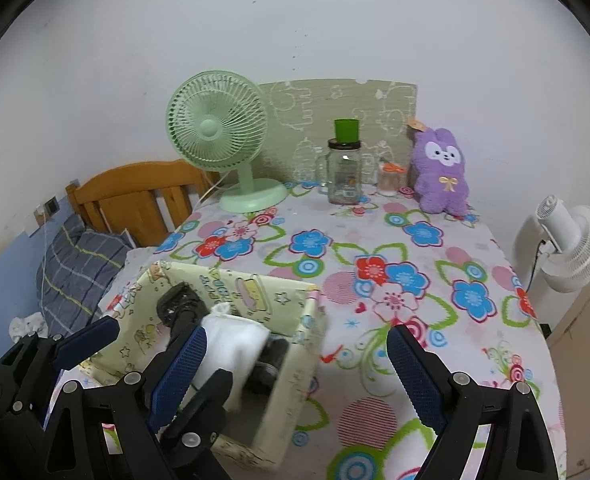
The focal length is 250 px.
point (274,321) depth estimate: 245 mm
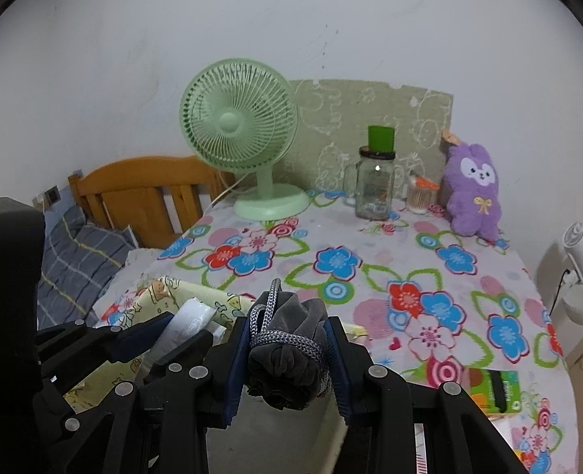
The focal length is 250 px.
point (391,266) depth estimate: 370 mm
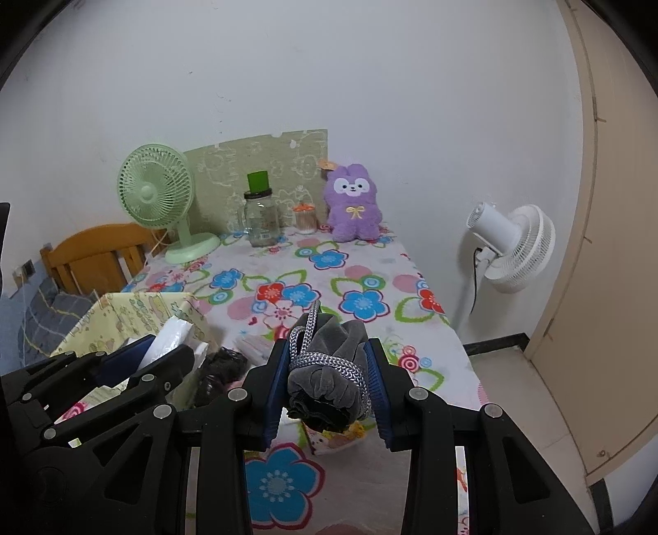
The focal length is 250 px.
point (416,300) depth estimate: 406 mm
